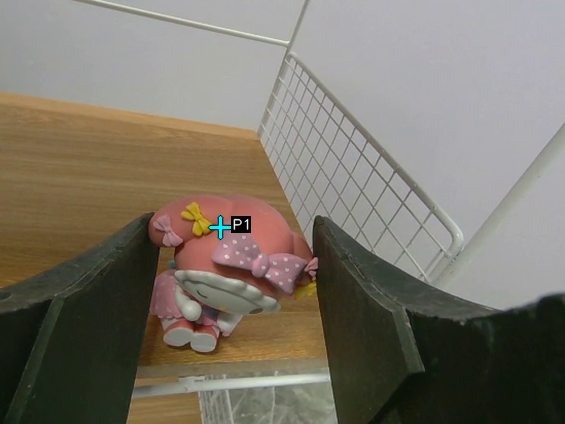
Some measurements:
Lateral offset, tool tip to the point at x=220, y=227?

That's 0.3 cm to the left.

